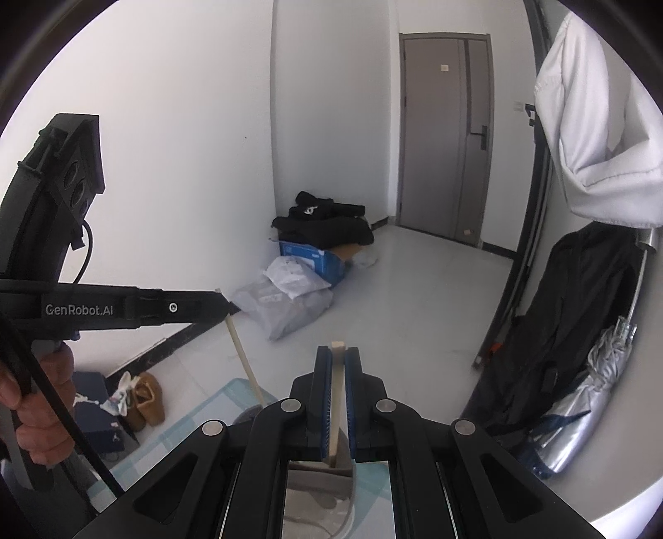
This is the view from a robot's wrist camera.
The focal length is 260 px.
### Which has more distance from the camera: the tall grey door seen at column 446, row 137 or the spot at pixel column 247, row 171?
tall grey door seen at column 446, row 137

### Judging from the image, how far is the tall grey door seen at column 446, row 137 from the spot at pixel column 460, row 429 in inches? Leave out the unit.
93.3

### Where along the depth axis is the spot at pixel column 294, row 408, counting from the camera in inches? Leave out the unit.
3.0

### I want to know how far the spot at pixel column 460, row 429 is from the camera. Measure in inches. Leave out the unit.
2.4

